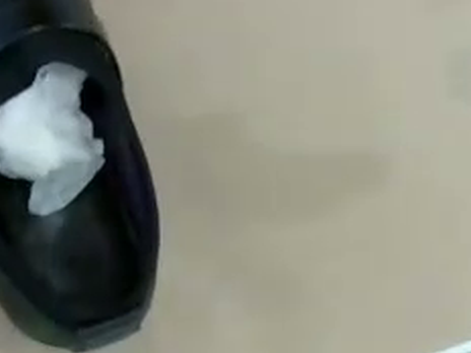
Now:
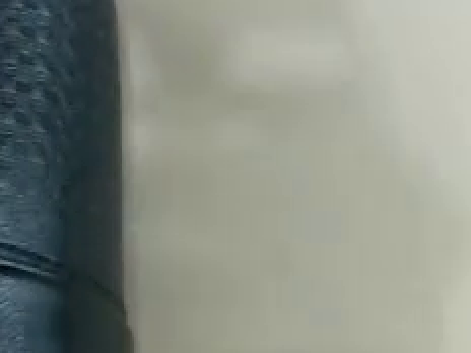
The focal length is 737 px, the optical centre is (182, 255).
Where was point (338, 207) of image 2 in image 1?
[193, 33]
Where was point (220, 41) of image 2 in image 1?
out of view
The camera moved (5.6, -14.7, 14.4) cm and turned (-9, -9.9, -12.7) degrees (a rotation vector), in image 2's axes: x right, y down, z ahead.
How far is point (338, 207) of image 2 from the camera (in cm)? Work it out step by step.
Same point in image 1: (193, 33)
Lens distortion: too large to triangulate
Depth by eye ≈ 19.7 cm
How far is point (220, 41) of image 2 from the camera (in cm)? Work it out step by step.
Same point in image 1: out of view, so can't triangulate
Depth by eye ≈ 18.3 cm
